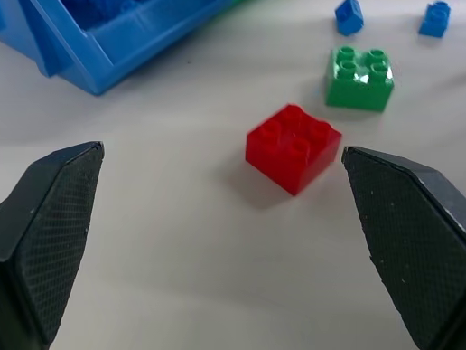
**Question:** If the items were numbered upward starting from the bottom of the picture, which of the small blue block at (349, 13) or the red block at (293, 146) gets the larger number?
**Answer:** the small blue block

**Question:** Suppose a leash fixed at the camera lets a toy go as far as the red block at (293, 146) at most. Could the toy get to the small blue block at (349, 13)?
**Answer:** no

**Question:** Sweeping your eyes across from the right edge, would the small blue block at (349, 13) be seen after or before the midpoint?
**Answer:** before

